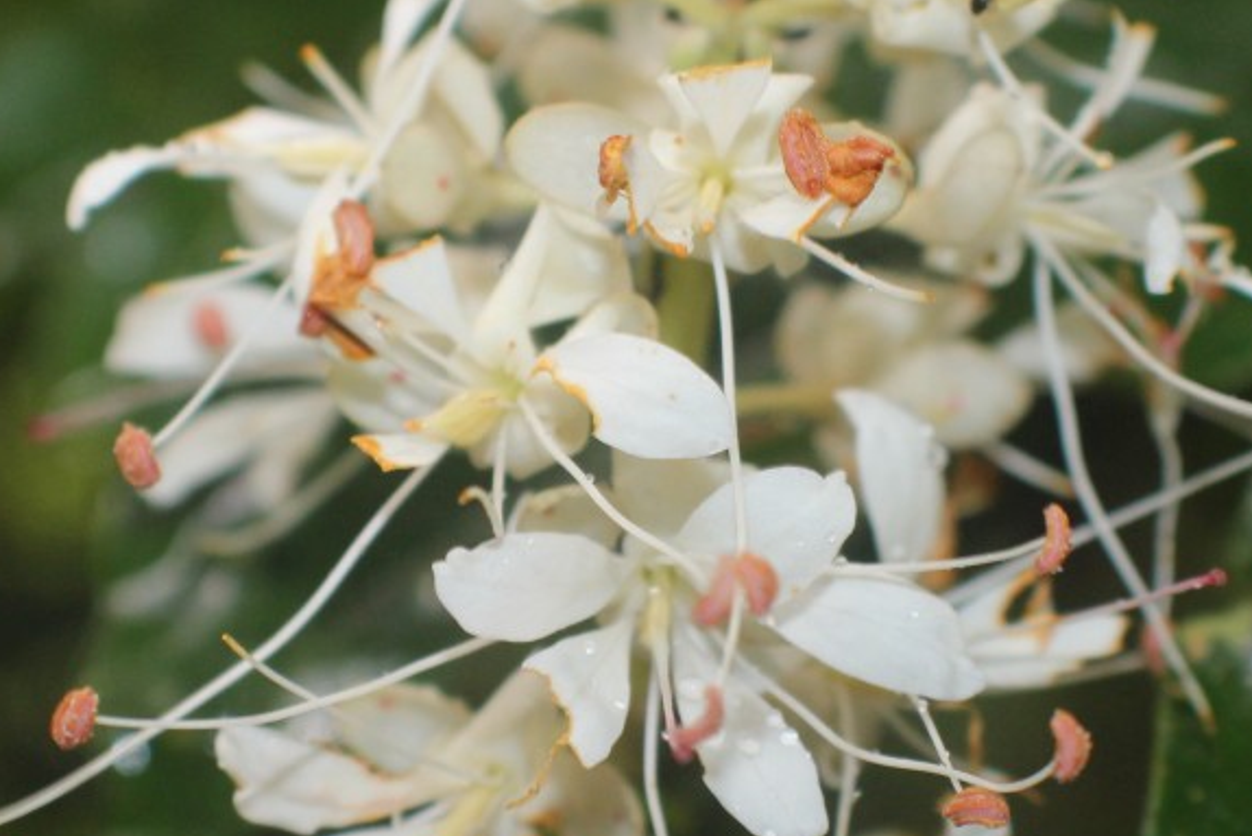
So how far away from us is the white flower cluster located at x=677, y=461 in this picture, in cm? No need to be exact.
Roughly 13cm.
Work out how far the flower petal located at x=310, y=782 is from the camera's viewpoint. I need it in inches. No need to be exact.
The flower petal located at x=310, y=782 sits about 5in away.
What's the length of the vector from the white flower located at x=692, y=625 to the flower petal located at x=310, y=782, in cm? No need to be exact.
Somewhere around 2cm.
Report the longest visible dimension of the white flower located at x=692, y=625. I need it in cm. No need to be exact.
Roughly 2cm.
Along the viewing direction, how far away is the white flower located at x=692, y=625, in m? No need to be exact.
0.13m or so.
